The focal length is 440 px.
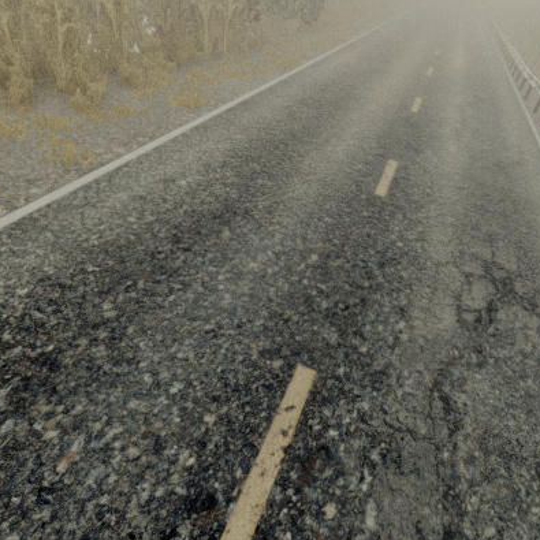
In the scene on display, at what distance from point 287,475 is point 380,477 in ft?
2.26

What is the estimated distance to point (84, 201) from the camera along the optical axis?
5670 mm

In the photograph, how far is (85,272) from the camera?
4.49 meters

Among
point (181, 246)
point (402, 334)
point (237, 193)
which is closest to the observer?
point (402, 334)

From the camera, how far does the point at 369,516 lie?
271 cm

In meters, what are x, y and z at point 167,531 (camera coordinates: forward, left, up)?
(2.52, 0.61, -1.56)

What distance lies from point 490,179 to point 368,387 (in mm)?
6728

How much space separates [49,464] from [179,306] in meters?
1.74

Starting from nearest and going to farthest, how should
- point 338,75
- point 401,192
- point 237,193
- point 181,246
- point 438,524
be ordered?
point 438,524 → point 181,246 → point 237,193 → point 401,192 → point 338,75

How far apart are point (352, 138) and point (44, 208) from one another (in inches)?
231

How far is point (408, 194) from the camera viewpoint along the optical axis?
23.7ft

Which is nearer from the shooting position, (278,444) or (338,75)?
(278,444)

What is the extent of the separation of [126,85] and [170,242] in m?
6.40

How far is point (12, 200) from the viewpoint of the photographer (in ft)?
18.9

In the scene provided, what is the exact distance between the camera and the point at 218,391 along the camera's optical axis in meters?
3.42

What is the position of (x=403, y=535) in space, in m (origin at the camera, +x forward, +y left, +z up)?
(2.62, -0.89, -1.76)

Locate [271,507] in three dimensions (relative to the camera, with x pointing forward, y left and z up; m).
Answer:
(2.68, -0.01, -1.55)

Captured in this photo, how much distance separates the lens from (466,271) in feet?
18.2

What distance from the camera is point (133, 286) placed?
14.4 ft

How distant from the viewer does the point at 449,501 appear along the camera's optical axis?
2.86 meters

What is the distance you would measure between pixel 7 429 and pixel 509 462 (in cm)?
371

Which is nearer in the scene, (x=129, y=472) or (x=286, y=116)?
(x=129, y=472)

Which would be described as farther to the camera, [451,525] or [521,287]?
[521,287]
